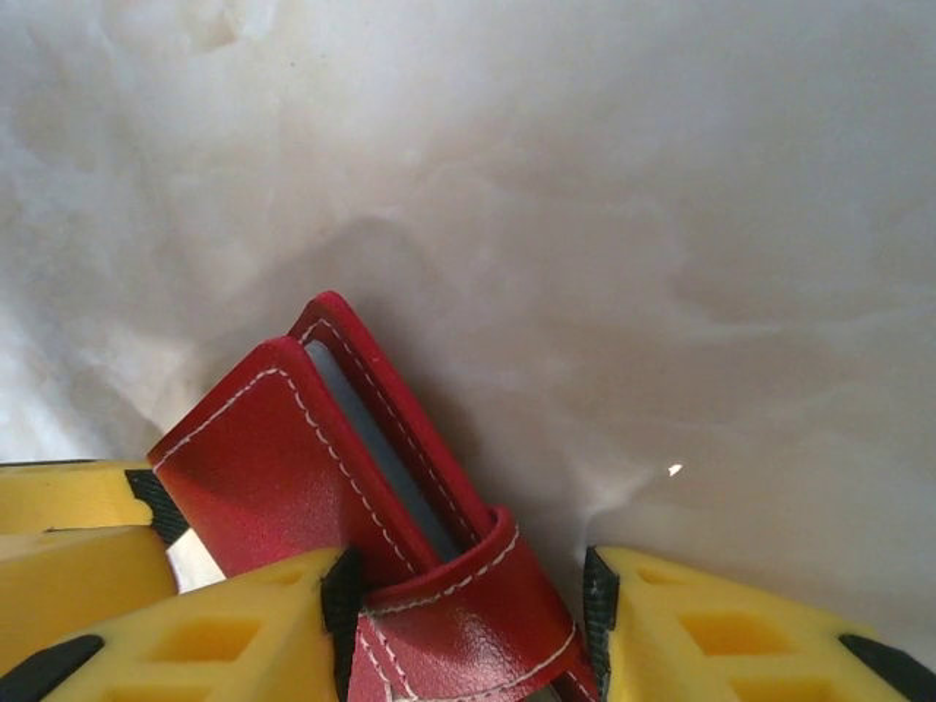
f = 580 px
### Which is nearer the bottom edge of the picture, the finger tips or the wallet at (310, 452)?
the finger tips

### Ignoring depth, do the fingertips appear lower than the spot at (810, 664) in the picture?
no

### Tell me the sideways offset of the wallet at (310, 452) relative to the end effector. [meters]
0.024 meters to the left

